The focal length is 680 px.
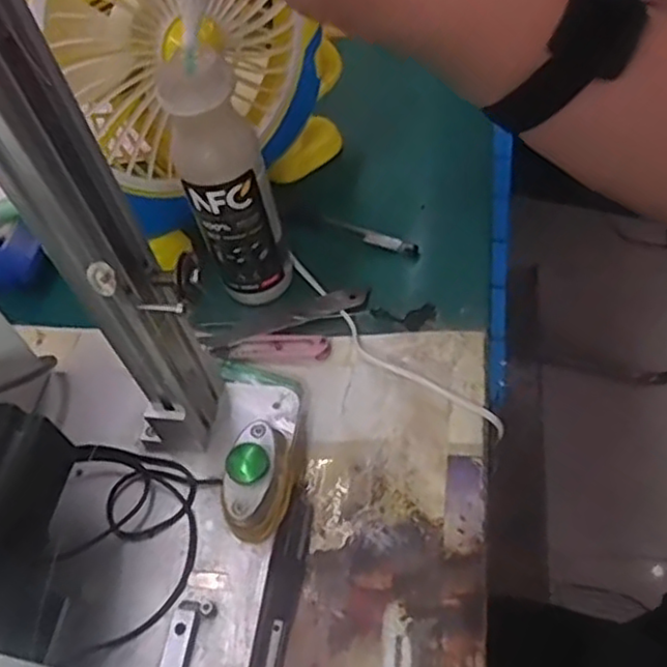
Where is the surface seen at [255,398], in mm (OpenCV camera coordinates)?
(-49, 41, 427)

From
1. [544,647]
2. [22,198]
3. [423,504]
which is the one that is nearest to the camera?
[22,198]

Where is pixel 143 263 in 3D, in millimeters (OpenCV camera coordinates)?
(-90, -33, 322)

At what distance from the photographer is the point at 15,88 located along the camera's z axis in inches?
8.93

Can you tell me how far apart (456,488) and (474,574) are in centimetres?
4.8

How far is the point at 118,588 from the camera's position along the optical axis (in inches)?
14.51

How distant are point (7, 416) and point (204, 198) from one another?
0.168 meters

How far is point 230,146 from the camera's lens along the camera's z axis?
40.0cm

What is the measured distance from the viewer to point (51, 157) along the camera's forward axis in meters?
0.248

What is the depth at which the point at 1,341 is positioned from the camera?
40.6 centimetres

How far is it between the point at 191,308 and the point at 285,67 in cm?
18.7

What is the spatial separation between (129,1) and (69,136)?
240 millimetres

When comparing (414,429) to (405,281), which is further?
(405,281)

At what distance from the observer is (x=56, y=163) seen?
251mm

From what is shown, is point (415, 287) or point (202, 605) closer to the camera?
point (202, 605)

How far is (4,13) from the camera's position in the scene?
0.722 feet

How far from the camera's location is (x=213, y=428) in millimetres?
420

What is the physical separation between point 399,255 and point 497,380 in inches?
4.80

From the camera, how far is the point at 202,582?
36.6cm

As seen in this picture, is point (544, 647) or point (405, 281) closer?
point (405, 281)

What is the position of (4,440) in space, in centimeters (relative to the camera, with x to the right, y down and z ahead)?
(-15.2, 5.0, 31.5)

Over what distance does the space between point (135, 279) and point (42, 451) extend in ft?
0.328

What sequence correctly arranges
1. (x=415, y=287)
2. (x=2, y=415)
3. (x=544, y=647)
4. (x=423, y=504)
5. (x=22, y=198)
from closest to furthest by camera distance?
(x=22, y=198) < (x=2, y=415) < (x=423, y=504) < (x=415, y=287) < (x=544, y=647)
